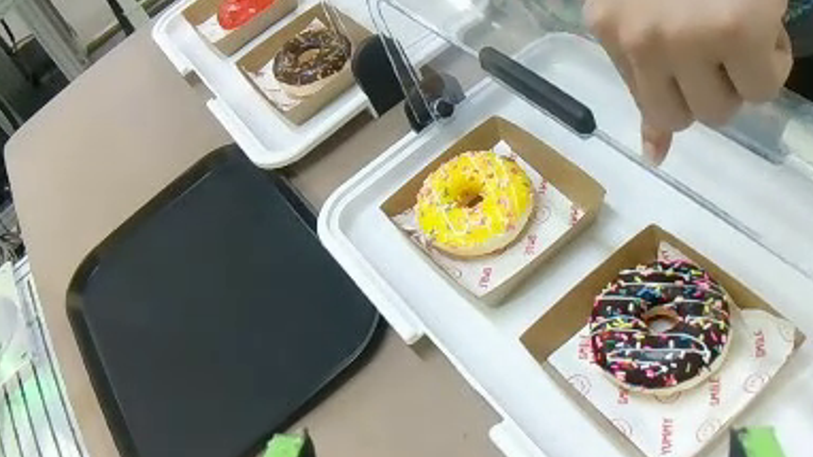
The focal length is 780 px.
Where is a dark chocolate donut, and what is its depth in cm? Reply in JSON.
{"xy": [641, 356], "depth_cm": 46.4}
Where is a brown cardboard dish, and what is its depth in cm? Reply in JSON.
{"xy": [556, 168], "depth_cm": 57.7}
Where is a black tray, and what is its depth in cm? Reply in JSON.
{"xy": [216, 313], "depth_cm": 66.2}
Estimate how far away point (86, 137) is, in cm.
95.3
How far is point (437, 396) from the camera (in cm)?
55.0
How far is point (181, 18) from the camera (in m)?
0.989
